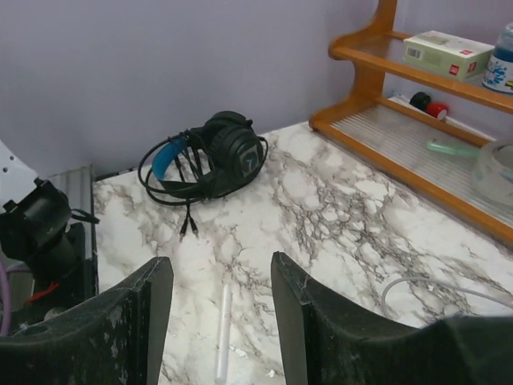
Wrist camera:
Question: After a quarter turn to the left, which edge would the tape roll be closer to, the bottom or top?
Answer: Top

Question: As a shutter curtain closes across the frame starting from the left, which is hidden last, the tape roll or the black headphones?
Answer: The tape roll

